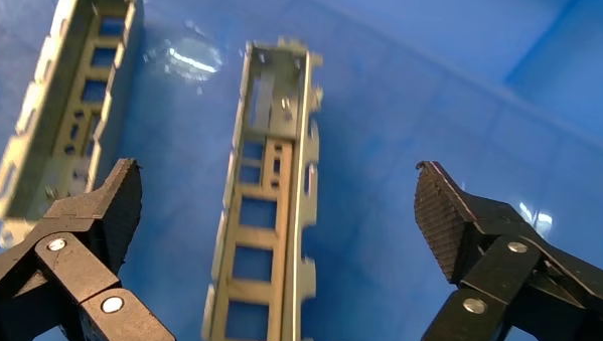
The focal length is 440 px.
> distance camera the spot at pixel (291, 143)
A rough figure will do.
20 centimeters
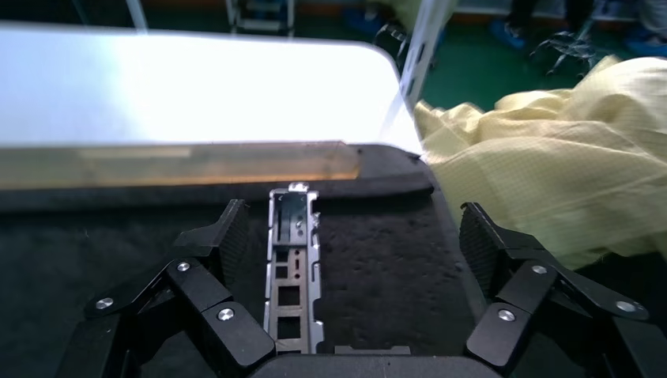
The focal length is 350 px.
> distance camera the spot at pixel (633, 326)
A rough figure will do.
8 centimeters
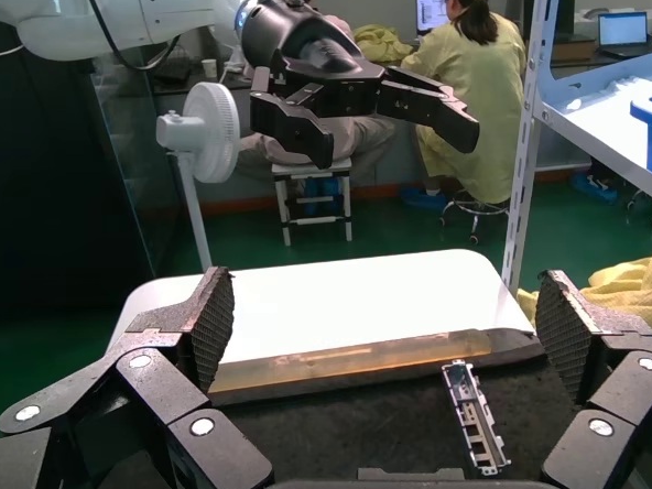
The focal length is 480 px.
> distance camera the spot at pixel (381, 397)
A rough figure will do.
53 centimeters
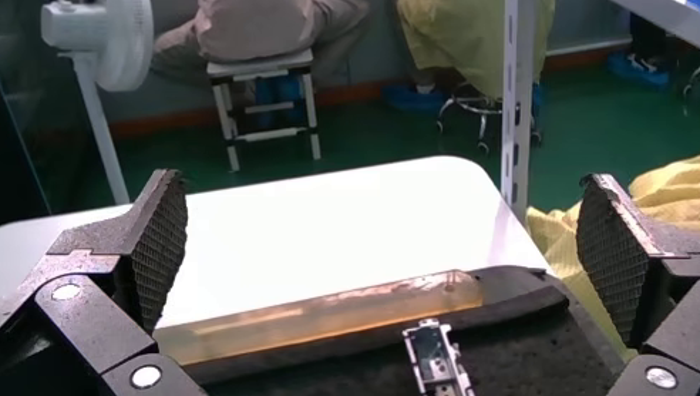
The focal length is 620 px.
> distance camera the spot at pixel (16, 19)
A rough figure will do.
184 centimeters
